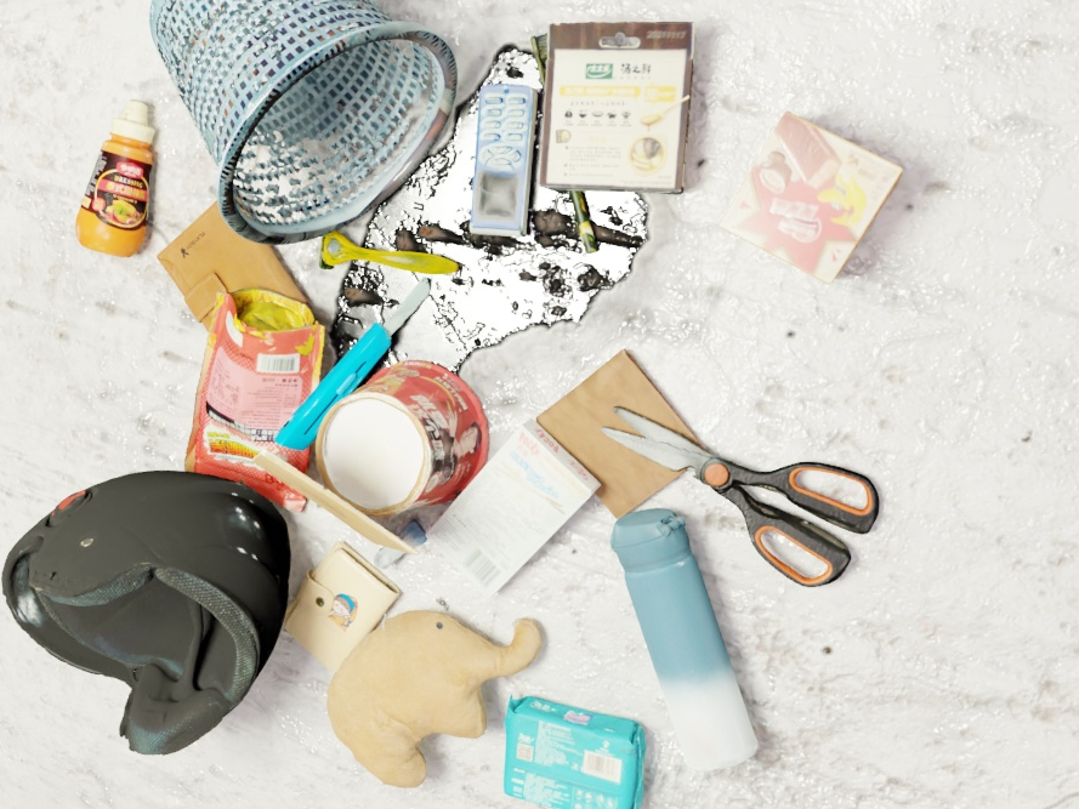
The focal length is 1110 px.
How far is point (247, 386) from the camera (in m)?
1.02
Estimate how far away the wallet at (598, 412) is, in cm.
95.4
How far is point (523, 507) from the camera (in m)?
0.98
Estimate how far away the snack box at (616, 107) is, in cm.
88.2
